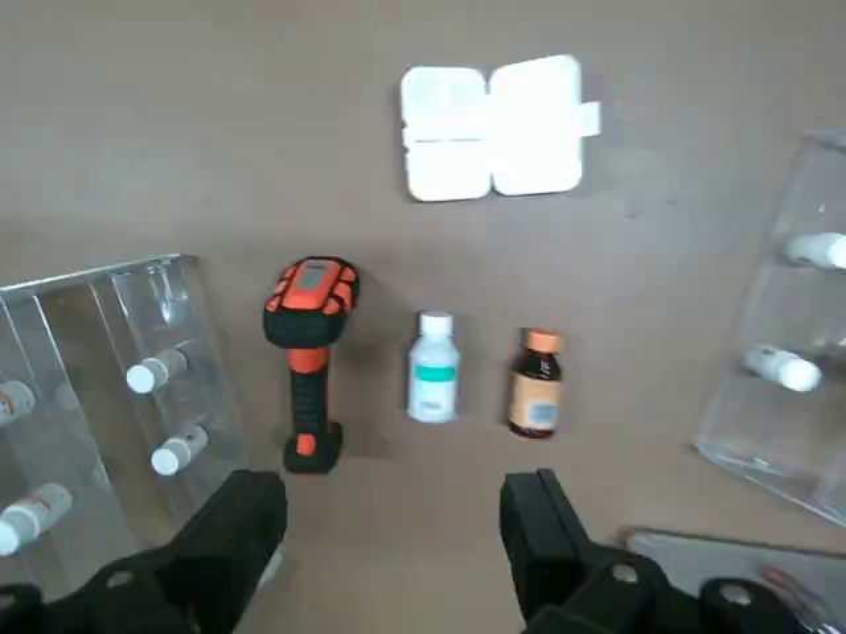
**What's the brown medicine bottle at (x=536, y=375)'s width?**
approximately 1.7 inches

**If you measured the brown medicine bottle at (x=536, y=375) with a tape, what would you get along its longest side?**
approximately 4.0 inches

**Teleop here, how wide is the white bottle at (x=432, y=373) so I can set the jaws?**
approximately 1.7 inches

